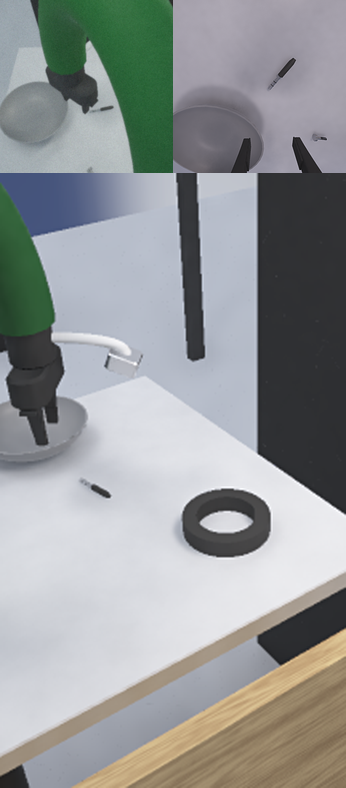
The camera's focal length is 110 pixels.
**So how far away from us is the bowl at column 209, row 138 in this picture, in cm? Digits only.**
23.6

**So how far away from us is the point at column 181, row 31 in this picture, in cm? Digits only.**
15.7

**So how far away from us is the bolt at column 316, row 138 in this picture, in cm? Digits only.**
22.0

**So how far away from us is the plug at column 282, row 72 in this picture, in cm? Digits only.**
16.9

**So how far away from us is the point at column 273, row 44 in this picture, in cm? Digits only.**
16.2

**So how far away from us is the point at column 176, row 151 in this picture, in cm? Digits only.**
21.1

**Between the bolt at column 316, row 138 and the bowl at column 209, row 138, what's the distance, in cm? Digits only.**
23.1

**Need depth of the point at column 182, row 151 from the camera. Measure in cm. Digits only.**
21.9

